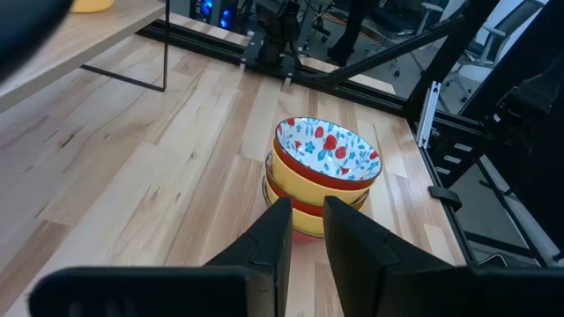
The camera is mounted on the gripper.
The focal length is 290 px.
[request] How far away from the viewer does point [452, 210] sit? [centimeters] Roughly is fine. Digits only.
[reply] 49
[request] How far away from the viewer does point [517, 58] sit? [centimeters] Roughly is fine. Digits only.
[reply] 243
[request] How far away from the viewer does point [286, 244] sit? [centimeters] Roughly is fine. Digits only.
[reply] 8
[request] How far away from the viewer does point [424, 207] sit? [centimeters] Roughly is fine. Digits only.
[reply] 47
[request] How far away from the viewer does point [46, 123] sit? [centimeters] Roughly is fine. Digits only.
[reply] 38
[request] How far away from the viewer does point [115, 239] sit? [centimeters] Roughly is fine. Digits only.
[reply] 29
